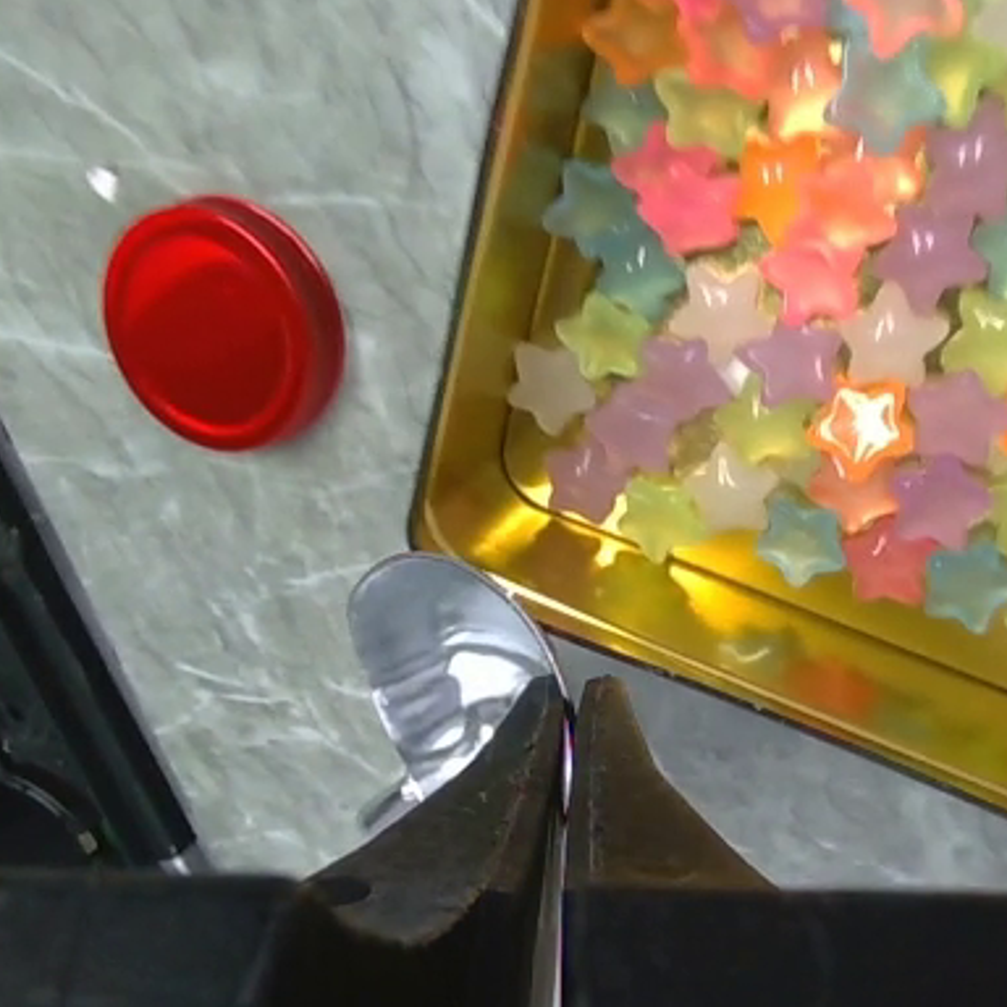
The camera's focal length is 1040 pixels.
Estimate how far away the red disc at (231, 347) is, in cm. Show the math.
Physical size ≈ 6.1 cm
Endpoints: (183, 202), (264, 444)
Size in the image = √((264 - 183)² + (444 - 202)²) = 255 px
Distance from the camera = focal length · physical size / size in the image = 1040 · 6.1 / 255 = 24.9 cm
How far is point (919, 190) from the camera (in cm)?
19.6
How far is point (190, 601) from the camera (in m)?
0.315
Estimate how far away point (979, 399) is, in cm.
20.9
